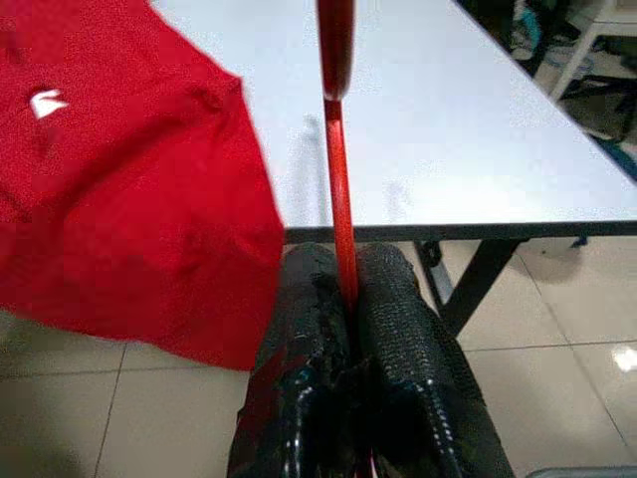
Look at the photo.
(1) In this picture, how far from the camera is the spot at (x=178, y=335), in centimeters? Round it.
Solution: Relative to the camera, the spot at (x=178, y=335) sits at a depth of 27 cm.
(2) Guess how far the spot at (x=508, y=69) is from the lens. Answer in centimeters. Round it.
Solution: The camera sees the spot at (x=508, y=69) at a depth of 44 cm.
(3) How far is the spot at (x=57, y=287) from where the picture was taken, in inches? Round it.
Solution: Along the camera's viewing axis, the spot at (x=57, y=287) is 9 in out.
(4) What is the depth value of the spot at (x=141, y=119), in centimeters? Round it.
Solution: Seen from the camera, the spot at (x=141, y=119) lies at a depth of 27 cm.
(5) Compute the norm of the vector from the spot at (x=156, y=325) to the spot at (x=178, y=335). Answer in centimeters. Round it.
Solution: Measured in 3D, the distance from the spot at (x=156, y=325) to the spot at (x=178, y=335) is 2 cm.
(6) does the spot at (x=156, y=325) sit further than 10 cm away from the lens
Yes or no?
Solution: Yes
